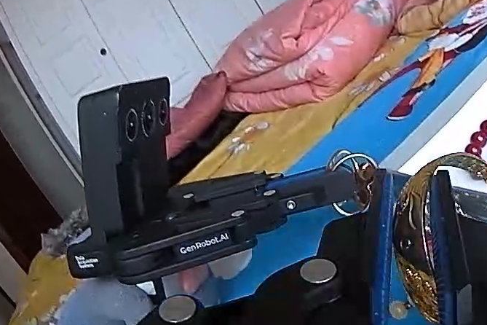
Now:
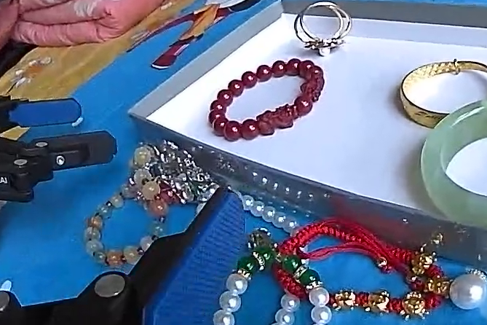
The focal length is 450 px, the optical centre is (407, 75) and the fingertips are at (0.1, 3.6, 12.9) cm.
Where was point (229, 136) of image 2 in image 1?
out of view
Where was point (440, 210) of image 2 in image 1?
out of view
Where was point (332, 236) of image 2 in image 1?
out of view
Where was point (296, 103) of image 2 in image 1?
out of view
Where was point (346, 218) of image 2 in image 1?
out of view
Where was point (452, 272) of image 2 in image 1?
out of view
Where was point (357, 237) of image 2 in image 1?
out of view
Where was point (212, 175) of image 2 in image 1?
[485, 221]
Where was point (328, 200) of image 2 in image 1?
out of view
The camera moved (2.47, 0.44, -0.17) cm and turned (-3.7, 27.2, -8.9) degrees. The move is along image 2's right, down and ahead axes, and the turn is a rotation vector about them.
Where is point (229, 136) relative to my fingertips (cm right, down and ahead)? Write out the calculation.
Match in image 1: out of view, so can't triangulate
Depth ≈ 25.5 cm
Right of the camera ≈ -10.7 cm
Down from the camera ≈ 3.7 cm
From the fingertips = (right, down, depth) - fingertips = (-10.7, 3.7, 25.5) - (0.1, 3.6, 12.9) = (-10.8, 0.1, 12.6) cm
Between the fingers? no
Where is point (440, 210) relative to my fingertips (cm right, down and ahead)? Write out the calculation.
Match in image 1: out of view, so can't triangulate
Depth ≈ 18.4 cm
Right of the camera ≈ 1.4 cm
Down from the camera ≈ 5.7 cm
From the fingertips = (right, down, depth) - fingertips = (1.4, 5.7, 18.4) - (0.1, 3.6, 12.9) = (1.3, 2.1, 5.5) cm
Between the fingers? no
